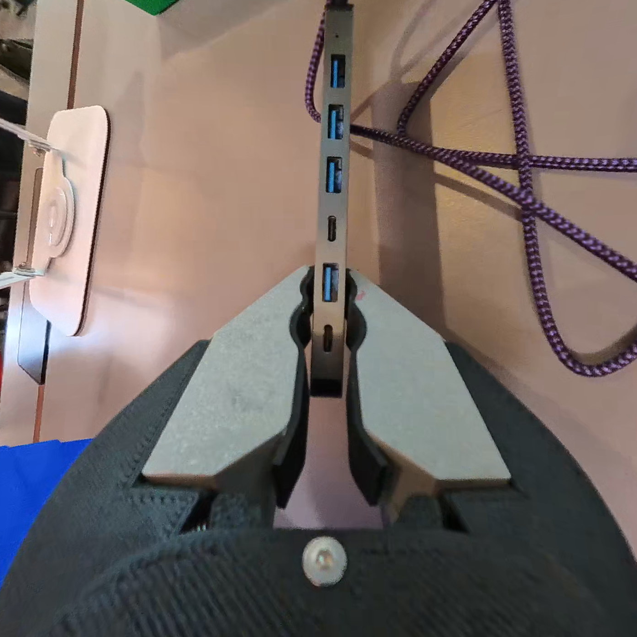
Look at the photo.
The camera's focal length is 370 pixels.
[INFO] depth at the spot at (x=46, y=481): 21.6cm
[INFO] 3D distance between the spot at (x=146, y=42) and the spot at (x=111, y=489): 35.8cm
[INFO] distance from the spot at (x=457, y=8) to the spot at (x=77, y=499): 19.4cm
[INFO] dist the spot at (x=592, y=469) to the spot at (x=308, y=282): 10.6cm
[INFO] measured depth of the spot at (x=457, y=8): 13.8cm
